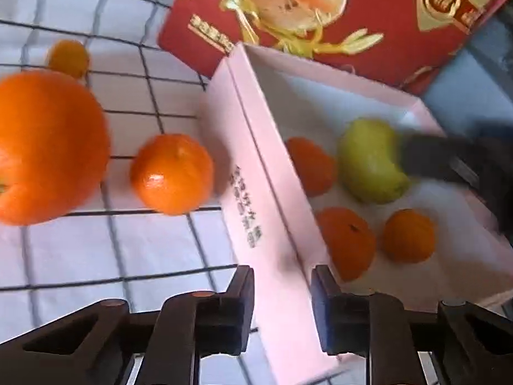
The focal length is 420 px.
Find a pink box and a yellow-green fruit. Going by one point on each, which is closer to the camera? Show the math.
Pink box: at (252, 90), depth ≈ 23.2 cm
Yellow-green fruit: at (369, 172), depth ≈ 30.1 cm
Depths: 23.2 < 30.1
Closer: pink box
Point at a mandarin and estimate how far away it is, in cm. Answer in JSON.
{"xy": [36, 137], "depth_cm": 13.7}
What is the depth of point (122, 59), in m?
0.29
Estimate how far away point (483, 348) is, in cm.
7.0
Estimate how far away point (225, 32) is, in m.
0.30
